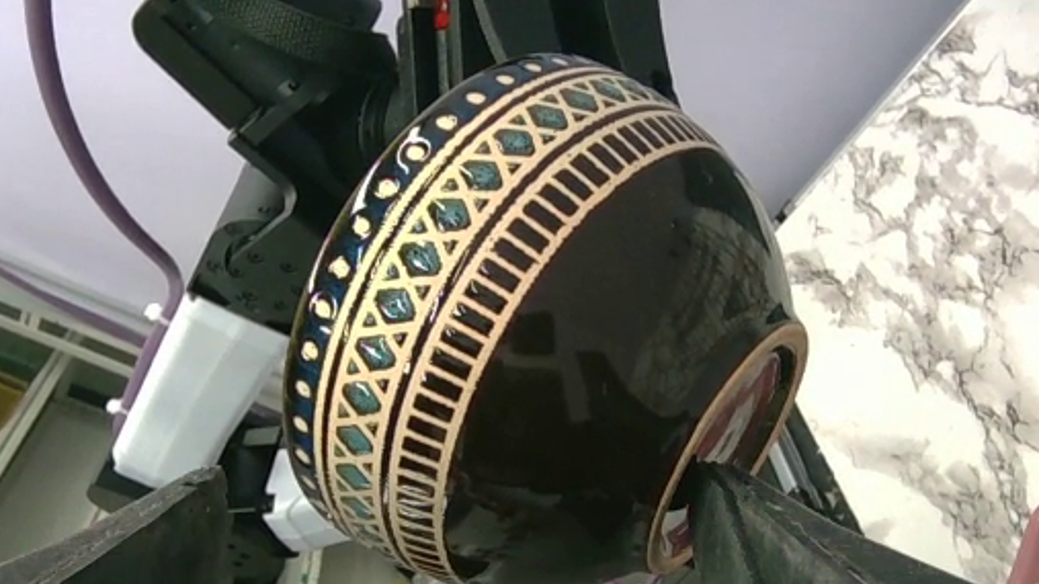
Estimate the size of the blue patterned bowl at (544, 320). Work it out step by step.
Physical size ≈ 9.4 cm
Edge pixels: (422, 571), (677, 108)
Size in the image = √((677 - 422)² + (571 - 108)²) = 529 px
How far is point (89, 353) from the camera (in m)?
2.28
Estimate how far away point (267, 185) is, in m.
0.32
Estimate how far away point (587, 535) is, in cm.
13.5
